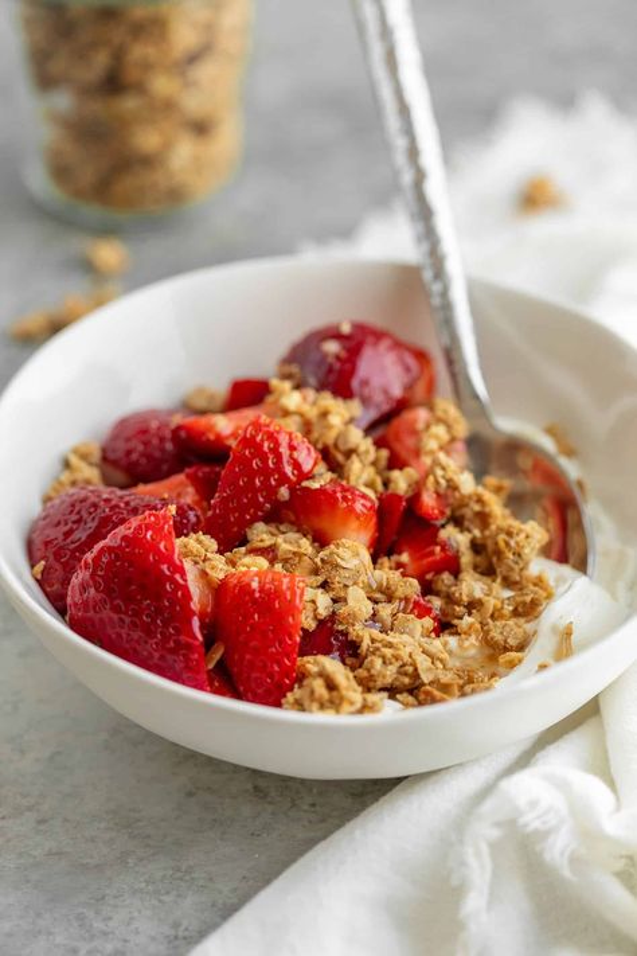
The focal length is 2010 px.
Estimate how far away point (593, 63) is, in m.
0.76
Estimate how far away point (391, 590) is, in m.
0.43
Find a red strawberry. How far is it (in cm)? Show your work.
Position in the image: (140, 601)
Opposite edges: (110, 533), (188, 686)
Size in pixels = sqrt((188 - 110)^2 + (686 - 533)^2) = 172 px
Real size ≈ 3.5 cm
Depth = focal length * real size / size in pixels = 2010 * 3.5 / 172 = 40.9 cm
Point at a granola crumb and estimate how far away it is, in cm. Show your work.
Position in the image: (61, 315)
Opposite edges: (11, 336), (117, 289)
Size in pixels = sqrt((117 - 11)^2 + (336 - 289)^2) = 116 px
Real size ≈ 3.4 cm
Depth = focal length * real size / size in pixels = 2010 * 3.4 / 116 = 58.9 cm
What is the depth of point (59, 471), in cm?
47.8
